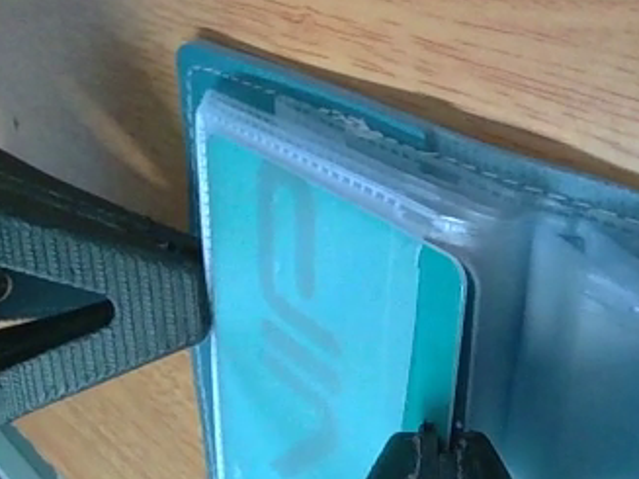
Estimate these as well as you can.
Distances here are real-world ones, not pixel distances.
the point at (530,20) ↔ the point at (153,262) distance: 0.077 meters
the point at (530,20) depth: 0.083 meters
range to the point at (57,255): 0.131 meters
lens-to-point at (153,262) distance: 0.133 meters
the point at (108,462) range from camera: 0.235 meters
